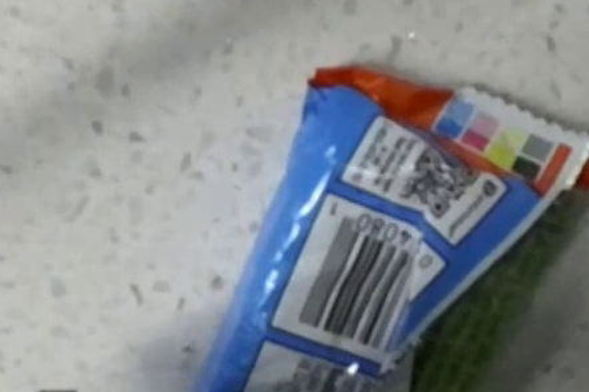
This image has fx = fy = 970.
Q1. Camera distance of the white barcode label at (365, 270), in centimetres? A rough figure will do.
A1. 15

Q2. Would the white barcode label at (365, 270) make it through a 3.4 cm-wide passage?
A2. Yep

